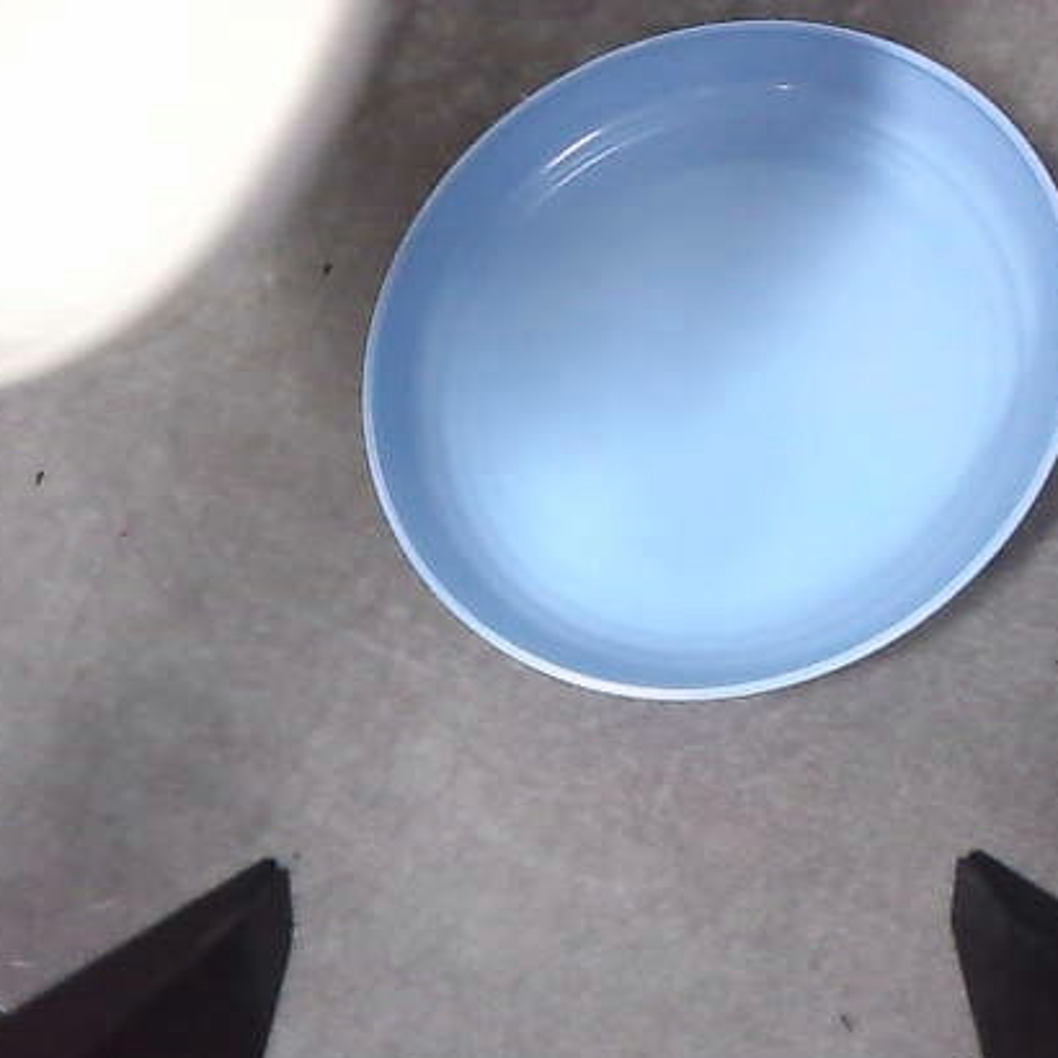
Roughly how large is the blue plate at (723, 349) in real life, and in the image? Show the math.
Physical size ≈ 20.0 cm
Edges: (393, 526), (1057, 194)
Size in pixels = √((1057 − 393)² + (526 − 194)²) = 742 px
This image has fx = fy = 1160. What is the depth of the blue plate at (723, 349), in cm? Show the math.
Distance from the camera = focal length × physical size / size in pixels = 1160 × 20.0 / 742 = 31.3 cm
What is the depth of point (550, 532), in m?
0.34
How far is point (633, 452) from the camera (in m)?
0.34
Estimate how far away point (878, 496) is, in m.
0.32
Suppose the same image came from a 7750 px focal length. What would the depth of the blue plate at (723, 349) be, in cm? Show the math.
Distance from the camera = focal length × physical size / size in pixels = 7750 × 20.0 / 742 = 208.9 cm
